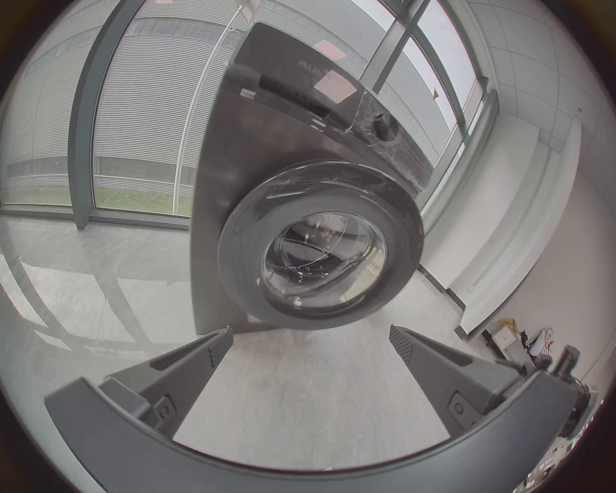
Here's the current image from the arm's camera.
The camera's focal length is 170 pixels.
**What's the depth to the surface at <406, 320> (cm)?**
112.4 centimetres or so.

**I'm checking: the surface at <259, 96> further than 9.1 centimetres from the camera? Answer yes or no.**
yes

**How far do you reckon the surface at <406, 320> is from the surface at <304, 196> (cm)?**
They're about 134.8 centimetres apart.

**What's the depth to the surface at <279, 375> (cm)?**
About 52.0 centimetres from the camera.

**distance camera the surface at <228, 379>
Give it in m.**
Around 0.431 metres.

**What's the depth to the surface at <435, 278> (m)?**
Maybe 2.071 metres.

